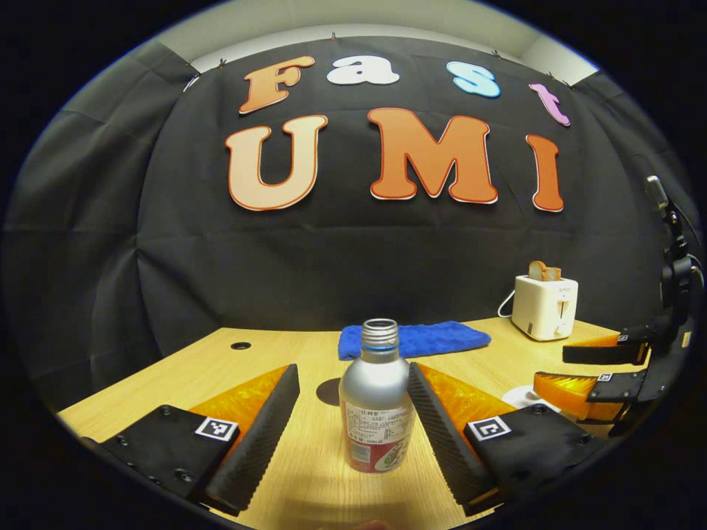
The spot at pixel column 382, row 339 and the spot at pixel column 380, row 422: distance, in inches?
The distance of the spot at pixel column 382, row 339 from the spot at pixel column 380, row 422 is about 2.8 in.
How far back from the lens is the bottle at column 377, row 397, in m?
The bottle at column 377, row 397 appears at a camera distance of 0.131 m.
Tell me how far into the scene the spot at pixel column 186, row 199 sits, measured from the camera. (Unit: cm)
The spot at pixel column 186, row 199 is at a depth of 54.0 cm.
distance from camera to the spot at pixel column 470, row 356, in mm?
From where the picture was taken, the spot at pixel column 470, row 356 is about 412 mm away.
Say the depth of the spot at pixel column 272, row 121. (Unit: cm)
Looking through the camera, the spot at pixel column 272, row 121 is about 52.3 cm away.
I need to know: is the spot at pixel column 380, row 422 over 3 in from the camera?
Yes
